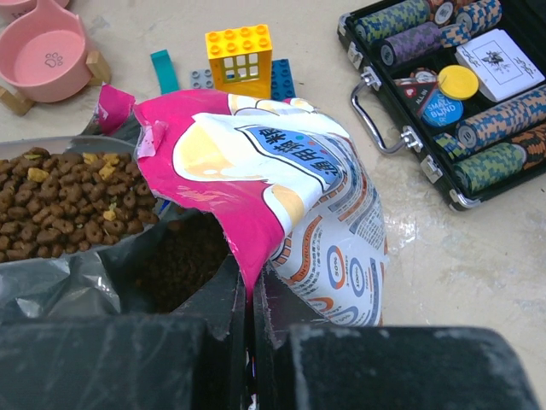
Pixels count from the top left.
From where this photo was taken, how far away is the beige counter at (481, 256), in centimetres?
Close to 43.6 centimetres.
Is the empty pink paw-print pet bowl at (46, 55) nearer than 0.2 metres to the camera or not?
no
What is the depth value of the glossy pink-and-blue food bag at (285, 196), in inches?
Roughly 5.0 inches from the viewpoint.
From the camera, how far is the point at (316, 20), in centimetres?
54.8 centimetres from the camera.
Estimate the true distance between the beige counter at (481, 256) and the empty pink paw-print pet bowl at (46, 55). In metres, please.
It comes to 0.619 metres.
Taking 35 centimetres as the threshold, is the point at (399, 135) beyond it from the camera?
yes
